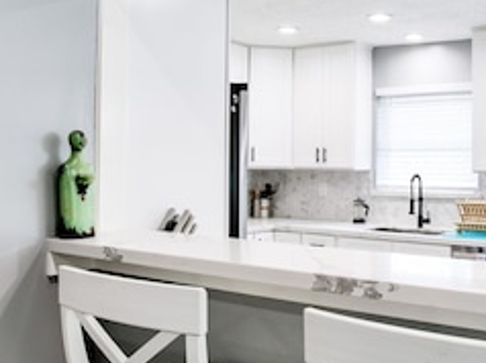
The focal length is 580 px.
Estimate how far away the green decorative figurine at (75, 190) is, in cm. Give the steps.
Edges: (73, 129), (76, 238)
Actual span ≈ 37.0 cm
Apparent span = √((76 − 73)² + (238 − 129)²) = 109 px
Distance = focal length × actual span ÷ apparent span = 580 × 37.0 ÷ 109 = 196.9 cm
